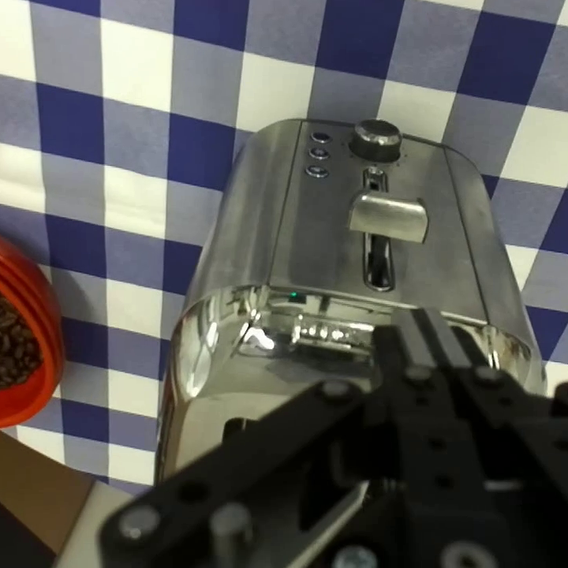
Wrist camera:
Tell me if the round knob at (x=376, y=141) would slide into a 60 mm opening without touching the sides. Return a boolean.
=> true
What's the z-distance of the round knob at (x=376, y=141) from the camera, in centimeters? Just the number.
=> 28.7
